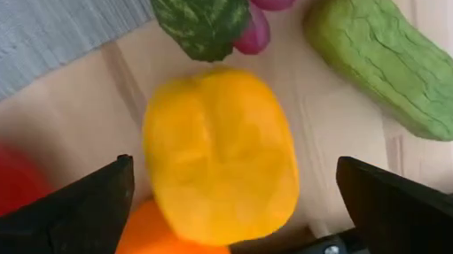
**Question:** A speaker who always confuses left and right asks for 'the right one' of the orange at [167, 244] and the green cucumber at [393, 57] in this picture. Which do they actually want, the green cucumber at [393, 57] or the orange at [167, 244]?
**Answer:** the orange

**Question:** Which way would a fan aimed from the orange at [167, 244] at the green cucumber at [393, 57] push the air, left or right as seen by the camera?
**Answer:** right

